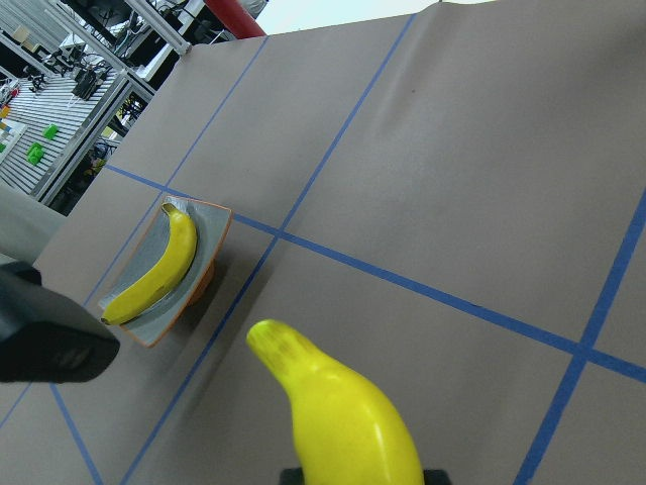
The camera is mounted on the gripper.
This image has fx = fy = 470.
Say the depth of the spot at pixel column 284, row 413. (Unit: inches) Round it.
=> I'd estimate 19 inches.
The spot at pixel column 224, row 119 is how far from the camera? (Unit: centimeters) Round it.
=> Close to 93 centimeters.
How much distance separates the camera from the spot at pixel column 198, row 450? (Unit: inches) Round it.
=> The depth is 21 inches.
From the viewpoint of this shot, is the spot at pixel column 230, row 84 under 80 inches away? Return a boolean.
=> true
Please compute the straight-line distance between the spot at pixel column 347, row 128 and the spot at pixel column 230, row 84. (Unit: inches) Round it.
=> About 17 inches.
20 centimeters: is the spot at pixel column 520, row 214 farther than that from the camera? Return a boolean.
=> true
